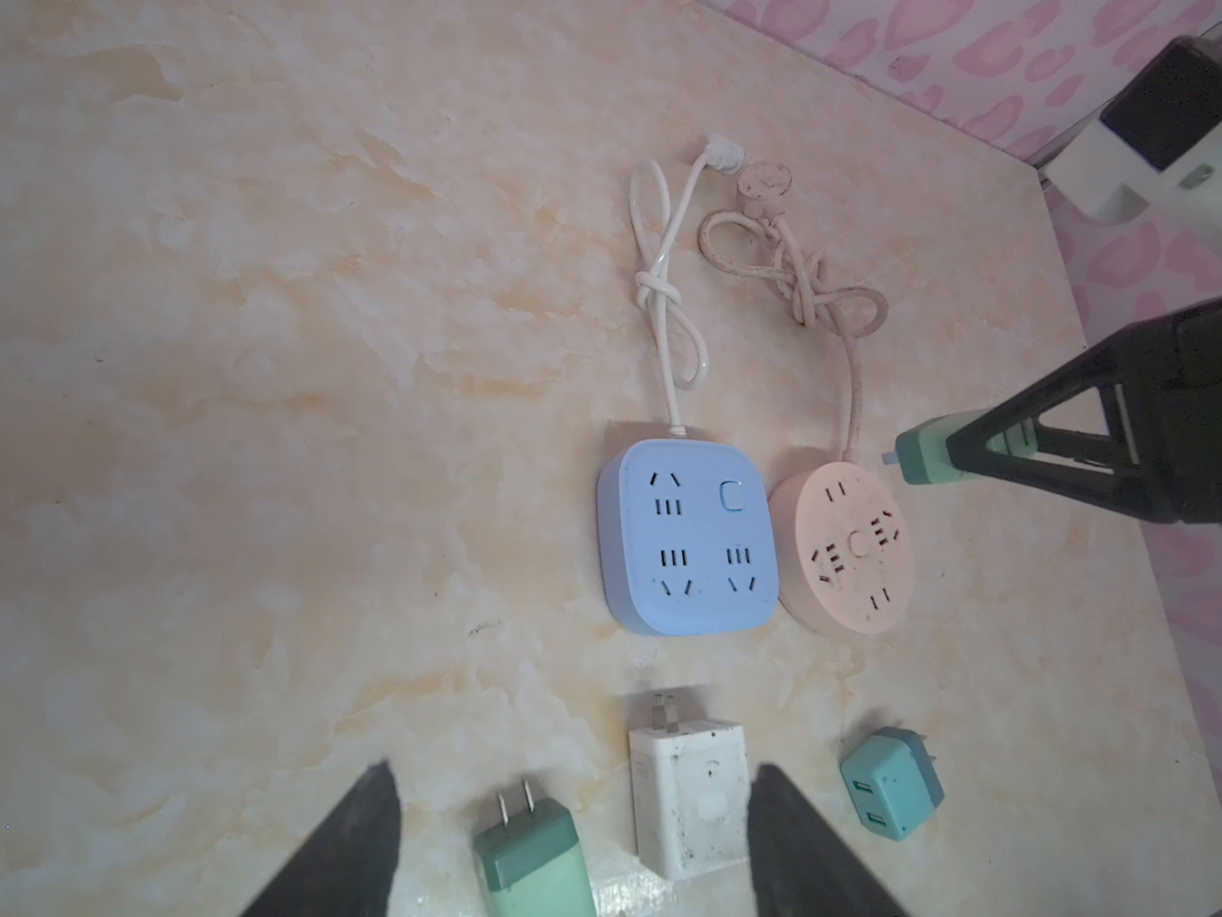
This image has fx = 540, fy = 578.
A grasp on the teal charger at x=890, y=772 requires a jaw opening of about 5.1 cm.
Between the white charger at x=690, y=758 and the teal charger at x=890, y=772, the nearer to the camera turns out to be the white charger.
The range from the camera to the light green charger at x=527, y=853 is 22.5 cm.
